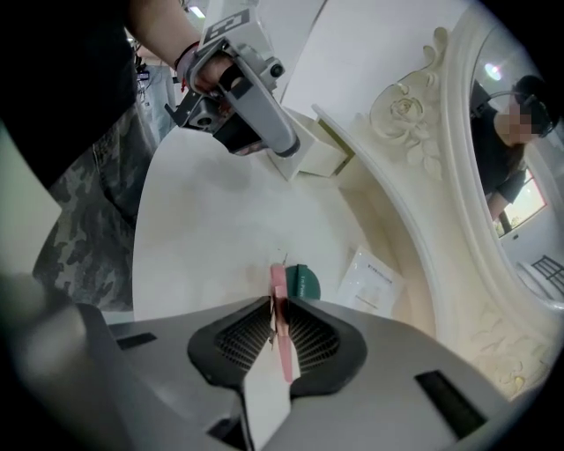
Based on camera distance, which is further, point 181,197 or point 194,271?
point 181,197

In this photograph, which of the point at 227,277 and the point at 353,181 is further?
the point at 353,181

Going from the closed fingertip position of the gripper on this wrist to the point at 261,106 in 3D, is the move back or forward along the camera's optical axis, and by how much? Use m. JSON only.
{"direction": "back", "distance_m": 0.020}

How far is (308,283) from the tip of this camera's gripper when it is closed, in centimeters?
4.3

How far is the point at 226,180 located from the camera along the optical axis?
0.170 m

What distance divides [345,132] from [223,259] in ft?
0.806

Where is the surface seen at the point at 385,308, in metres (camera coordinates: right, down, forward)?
(0.154, 0.118, 0.150)

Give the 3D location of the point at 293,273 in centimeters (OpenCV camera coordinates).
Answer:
(1.2, 4.6, 13.3)

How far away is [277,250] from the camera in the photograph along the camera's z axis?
0.147 metres

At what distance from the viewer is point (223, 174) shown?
6.81 inches

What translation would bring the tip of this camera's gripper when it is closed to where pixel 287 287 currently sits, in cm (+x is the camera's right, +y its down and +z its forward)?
(1.3, 0.5, 1.9)

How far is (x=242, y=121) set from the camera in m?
0.122

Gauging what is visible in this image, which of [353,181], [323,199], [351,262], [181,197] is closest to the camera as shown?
[181,197]

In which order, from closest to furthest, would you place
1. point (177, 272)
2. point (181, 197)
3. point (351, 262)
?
1. point (177, 272)
2. point (181, 197)
3. point (351, 262)

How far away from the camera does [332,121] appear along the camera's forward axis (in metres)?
0.185

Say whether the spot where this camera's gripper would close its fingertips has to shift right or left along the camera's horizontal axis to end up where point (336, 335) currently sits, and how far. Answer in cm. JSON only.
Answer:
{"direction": "right", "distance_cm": 3.1}

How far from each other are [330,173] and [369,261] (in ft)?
0.572

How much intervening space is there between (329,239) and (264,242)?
9.1 cm

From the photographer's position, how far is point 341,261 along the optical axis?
169 millimetres

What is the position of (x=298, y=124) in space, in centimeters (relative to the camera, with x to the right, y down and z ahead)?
(2.3, -14.6, 15.7)

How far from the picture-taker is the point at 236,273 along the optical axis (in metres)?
0.124

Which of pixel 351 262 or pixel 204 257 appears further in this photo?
pixel 351 262

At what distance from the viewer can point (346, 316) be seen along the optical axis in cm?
6.1

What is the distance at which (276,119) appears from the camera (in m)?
0.092

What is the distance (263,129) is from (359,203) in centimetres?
23.6

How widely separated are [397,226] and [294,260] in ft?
0.763

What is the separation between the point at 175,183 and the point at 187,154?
6.9cm
